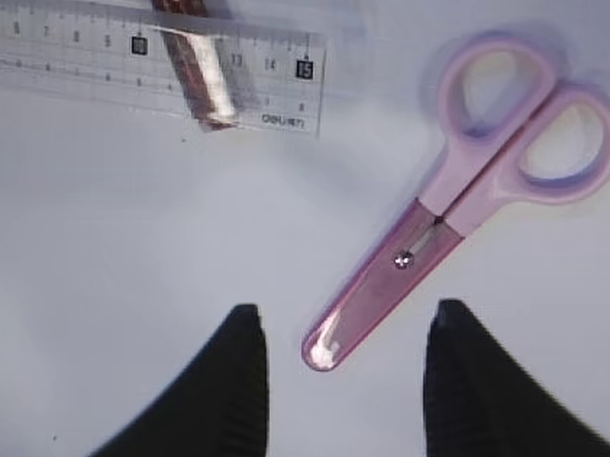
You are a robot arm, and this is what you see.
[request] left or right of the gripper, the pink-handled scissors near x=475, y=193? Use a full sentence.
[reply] Relative to my fingers, the pink-handled scissors near x=475, y=193 is on my right.
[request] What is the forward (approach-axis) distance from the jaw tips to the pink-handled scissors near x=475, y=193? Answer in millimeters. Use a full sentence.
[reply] The fingertips would draw level with the pink-handled scissors near x=475, y=193 after a forward move of 82 mm.
